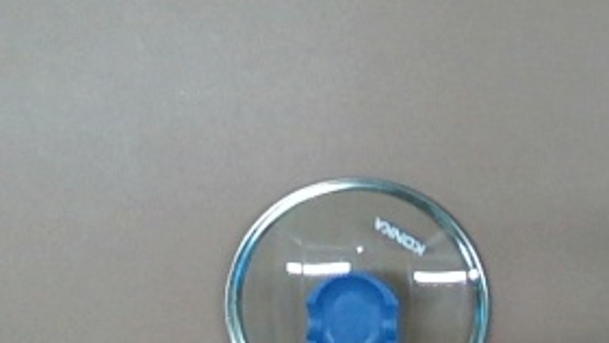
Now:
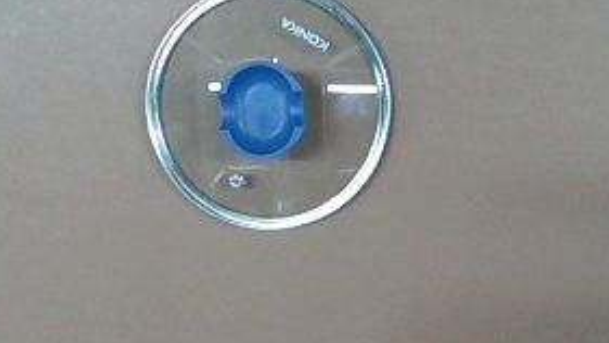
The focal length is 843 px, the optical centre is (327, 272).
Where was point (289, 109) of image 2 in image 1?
[381, 322]
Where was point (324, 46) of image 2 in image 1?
[419, 250]
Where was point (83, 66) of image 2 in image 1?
[161, 255]
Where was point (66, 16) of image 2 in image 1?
[146, 204]
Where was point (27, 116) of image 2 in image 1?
[99, 304]
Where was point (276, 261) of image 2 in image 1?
out of view
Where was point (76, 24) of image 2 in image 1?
[157, 213]
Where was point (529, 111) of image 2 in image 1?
out of view
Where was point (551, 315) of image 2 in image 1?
out of view
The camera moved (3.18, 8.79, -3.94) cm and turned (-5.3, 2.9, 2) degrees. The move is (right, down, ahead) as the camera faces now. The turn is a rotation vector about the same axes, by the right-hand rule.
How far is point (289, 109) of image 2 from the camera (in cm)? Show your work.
Match in image 1: (381, 322)
Lens distortion: small
Corrected for the turn = (381, 322) rotated by (5.3, -2.9, -2) degrees = (339, 243)
Parallax in y = 243 - 109 = 134 px
Pixels from centre = 243 - 272 = -29 px
Depth = (focal length × move down - pixels from centre × move ahead) / parallax = (843 × 8.79 - (-29) × (-3.94)) / 134 = (7409.97 - 114.26) / 134 = 7295.71 / 134 = 54.4 cm
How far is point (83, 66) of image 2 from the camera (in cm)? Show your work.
Match in image 1: (161, 255)
Lens distortion: small
Corrected for the turn = (161, 255) rotated by (5.3, -2.9, -2) degrees = (113, 183)
Parallax in y = 183 - 66 = 117 px
Pixels from centre = 183 - 272 = -89 px
Depth = (focal length × move down - pixels from centre × move ahead) / parallax = (843 × 8.79 - (-89) × (-3.94)) / 117 = (7409.97 - 350.66) / 117 = 7059.31 / 117 = 60.3 cm
